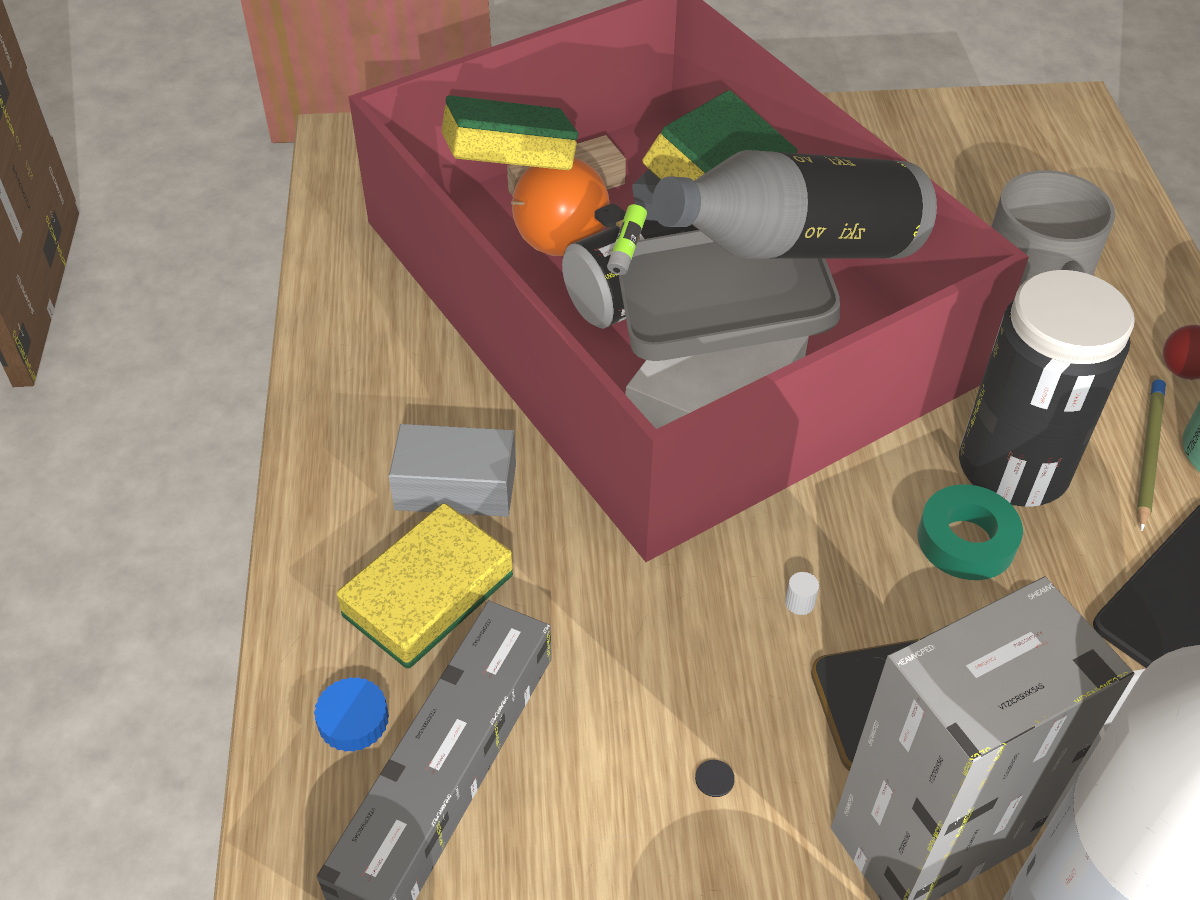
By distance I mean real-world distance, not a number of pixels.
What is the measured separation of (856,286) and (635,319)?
0.22 m

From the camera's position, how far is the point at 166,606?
1.70m

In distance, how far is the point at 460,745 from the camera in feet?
2.39

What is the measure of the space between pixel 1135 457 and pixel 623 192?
450 millimetres

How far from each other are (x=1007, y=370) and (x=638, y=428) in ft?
0.77

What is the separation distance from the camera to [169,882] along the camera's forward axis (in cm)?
146.8

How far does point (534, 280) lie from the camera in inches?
40.51

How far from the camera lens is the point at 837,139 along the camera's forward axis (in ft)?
3.24

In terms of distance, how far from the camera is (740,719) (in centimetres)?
78.7

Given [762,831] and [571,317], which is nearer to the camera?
[762,831]

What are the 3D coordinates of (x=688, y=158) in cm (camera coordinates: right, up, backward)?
(6.1, 20.0, -91.1)

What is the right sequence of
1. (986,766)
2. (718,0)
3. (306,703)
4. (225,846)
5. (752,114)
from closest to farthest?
(986,766) < (225,846) < (306,703) < (752,114) < (718,0)

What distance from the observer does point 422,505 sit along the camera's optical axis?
0.88 m

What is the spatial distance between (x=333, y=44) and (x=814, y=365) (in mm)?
1612

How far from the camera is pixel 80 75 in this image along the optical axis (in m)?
2.46

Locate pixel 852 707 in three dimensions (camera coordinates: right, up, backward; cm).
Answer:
(14.9, -15.2, -78.3)

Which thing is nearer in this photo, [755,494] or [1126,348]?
[1126,348]
